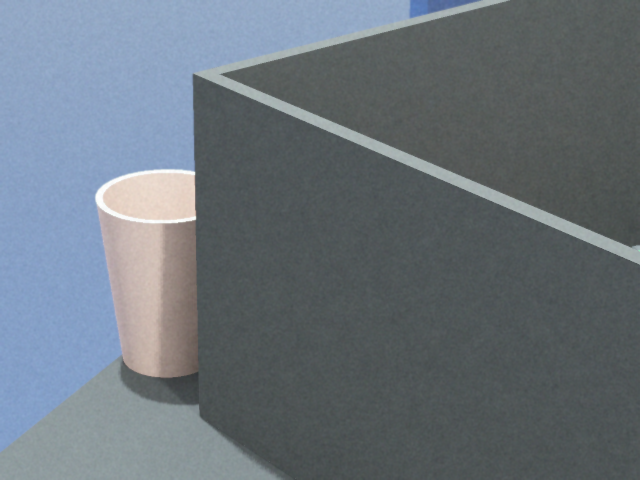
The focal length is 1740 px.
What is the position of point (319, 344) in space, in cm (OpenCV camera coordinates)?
(0.0, 4.4, 73.0)

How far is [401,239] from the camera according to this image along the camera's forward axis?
670 mm

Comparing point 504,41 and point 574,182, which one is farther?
point 574,182

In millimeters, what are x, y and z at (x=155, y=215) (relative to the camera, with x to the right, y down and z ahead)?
(-82, -12, 872)

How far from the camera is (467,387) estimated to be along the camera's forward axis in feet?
2.174

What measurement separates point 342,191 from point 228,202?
0.080 metres

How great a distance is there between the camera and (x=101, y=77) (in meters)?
3.955

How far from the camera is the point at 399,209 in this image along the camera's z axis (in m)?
0.666

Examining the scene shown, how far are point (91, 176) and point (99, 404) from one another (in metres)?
2.617

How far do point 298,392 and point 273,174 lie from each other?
9.8cm

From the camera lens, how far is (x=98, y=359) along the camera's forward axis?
8.956 feet

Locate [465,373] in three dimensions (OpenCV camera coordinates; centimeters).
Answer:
(5.5, 5.1, 66.1)

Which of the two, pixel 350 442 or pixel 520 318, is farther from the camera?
pixel 350 442

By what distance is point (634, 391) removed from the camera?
1.951 ft

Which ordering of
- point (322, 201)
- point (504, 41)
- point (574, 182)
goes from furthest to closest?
point (574, 182), point (504, 41), point (322, 201)

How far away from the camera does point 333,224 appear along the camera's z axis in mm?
701

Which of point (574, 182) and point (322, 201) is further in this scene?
point (574, 182)

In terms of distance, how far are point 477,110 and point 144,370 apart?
0.686ft

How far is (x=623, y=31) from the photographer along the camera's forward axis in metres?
0.922

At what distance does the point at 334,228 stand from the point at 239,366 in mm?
110

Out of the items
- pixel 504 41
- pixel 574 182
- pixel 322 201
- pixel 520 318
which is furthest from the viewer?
pixel 574 182

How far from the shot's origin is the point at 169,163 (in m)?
3.483

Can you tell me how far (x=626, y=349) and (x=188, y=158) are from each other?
2.947 metres
